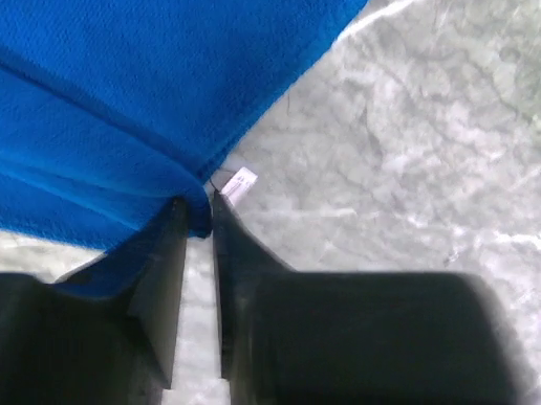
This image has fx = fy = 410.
Input: Say how far the tool tip is from the blue towel @ (x=76, y=57). I need it in cm. Round it.
Output: Distance is 6 cm.
Input: is the small white label @ (x=241, y=182) more right than the gripper fingers
Output: Yes.
